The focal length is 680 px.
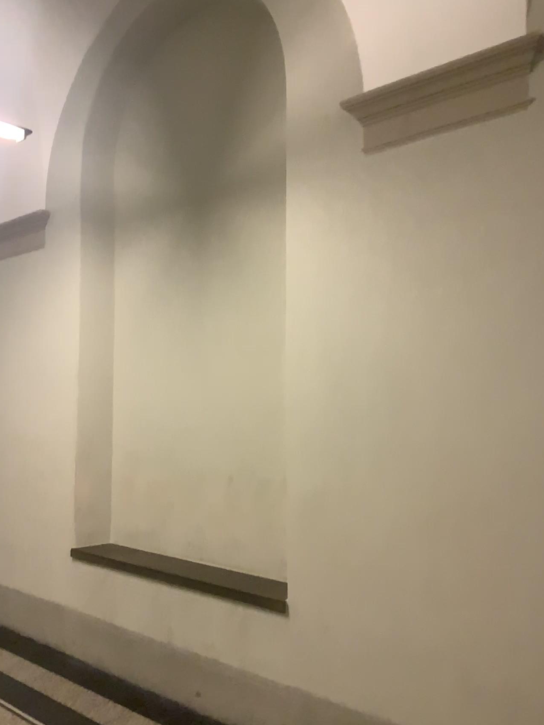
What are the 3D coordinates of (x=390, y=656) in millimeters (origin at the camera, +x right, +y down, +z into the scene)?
(504, 1248, 2910)

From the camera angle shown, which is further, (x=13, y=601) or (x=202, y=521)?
(x=13, y=601)

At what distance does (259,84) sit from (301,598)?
286 centimetres

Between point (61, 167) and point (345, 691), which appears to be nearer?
point (345, 691)

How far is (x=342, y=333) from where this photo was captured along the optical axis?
3.15 meters

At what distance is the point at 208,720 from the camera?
11.7 ft

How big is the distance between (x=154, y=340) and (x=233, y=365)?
776 millimetres

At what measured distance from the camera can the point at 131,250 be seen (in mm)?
4671

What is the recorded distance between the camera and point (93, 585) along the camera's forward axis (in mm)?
4329

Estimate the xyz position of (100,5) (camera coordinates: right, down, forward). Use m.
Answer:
(-1.14, -2.37, 4.43)

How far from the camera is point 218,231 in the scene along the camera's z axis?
4.14m

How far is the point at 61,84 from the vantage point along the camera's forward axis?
4914 millimetres

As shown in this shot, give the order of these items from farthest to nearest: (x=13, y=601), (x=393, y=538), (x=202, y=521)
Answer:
1. (x=13, y=601)
2. (x=202, y=521)
3. (x=393, y=538)

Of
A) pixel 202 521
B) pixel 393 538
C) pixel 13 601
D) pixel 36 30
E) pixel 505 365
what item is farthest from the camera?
pixel 13 601

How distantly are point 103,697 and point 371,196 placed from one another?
121 inches

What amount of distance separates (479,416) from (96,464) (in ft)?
9.17

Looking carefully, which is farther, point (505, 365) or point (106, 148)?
point (106, 148)

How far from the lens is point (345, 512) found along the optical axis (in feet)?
10.2

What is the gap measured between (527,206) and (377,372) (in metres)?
0.92

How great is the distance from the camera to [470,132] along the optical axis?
2.78m

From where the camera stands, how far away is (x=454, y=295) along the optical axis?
280 centimetres

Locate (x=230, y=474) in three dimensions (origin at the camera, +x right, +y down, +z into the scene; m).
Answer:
(-0.24, 0.65, 3.95)

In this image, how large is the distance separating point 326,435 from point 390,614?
82 centimetres
